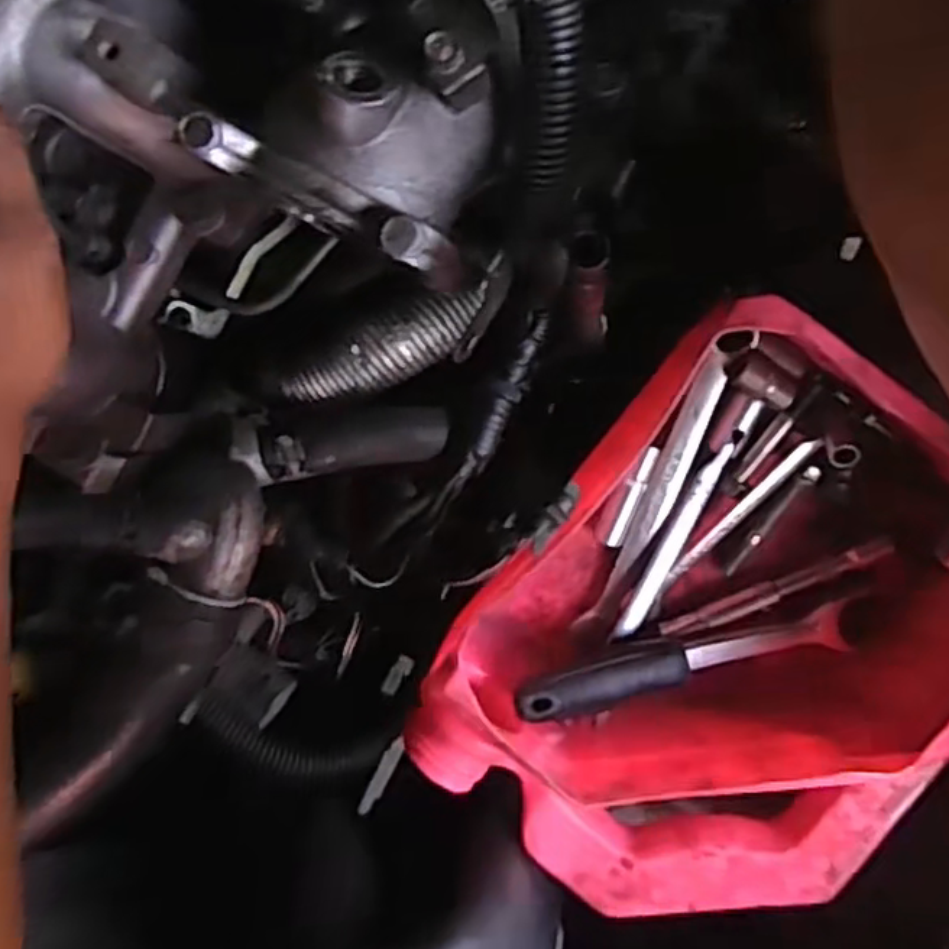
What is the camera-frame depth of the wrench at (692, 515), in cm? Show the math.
Edge pixels: (750, 400), (622, 638)
Real size across the line of sight ≈ 14.1 cm
Size in pixels = sqrt((750 - 622)^2 + (638 - 400)^2) = 270 px
Focal length ≈ 910 px
Distance from the camera = focal length * real size / size in pixels = 910 * 14.1 / 270 = 47.5 cm
